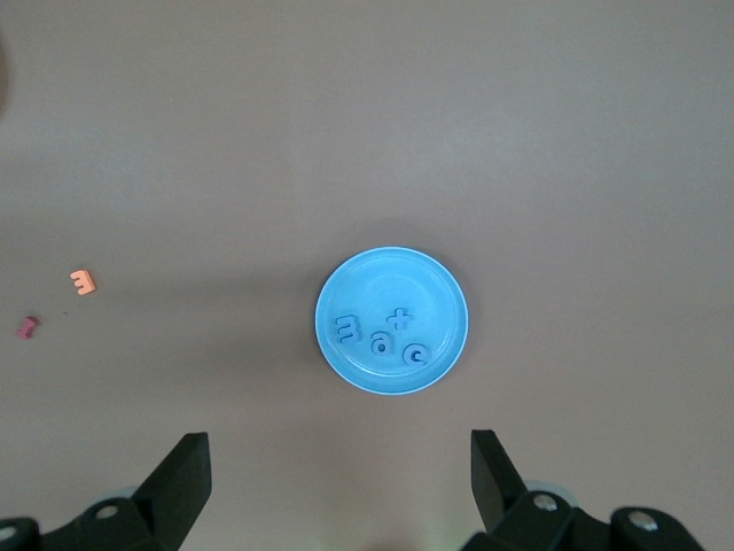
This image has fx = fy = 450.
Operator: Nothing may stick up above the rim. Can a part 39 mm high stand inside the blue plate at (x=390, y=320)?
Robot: No
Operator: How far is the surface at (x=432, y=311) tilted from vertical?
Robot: About 84 deg
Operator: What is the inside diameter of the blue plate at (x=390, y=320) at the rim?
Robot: About 185 mm
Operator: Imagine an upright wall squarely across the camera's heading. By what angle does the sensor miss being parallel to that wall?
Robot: About 80 deg
